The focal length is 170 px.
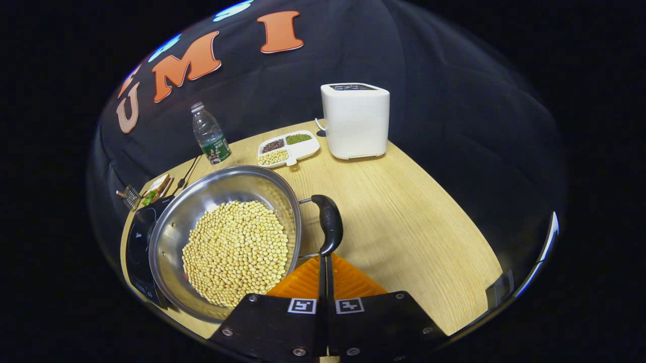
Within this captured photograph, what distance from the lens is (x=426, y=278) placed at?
0.133m

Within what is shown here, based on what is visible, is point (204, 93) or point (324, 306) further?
point (204, 93)

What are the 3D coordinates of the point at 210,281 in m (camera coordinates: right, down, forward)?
(-0.160, 0.153, 0.145)

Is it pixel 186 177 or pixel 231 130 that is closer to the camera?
pixel 186 177

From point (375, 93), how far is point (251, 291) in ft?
1.211

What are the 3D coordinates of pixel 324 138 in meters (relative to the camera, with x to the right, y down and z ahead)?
(0.003, -0.138, 0.408)

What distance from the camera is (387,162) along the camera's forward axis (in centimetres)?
30.5

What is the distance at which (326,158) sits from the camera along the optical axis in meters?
0.341

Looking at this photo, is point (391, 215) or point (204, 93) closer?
point (391, 215)

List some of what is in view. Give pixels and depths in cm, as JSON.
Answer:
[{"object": "pot", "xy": [225, 237], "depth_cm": 20.4}]

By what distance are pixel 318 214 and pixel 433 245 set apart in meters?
0.172

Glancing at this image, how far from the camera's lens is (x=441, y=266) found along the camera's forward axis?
0.455 feet

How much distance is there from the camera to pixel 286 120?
58.1 cm

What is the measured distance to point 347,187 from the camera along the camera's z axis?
26.8 cm

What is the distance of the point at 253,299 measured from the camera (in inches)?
2.35

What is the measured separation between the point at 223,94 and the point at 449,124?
84.8 cm

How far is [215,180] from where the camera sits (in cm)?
24.3

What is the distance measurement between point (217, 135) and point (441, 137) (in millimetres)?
738
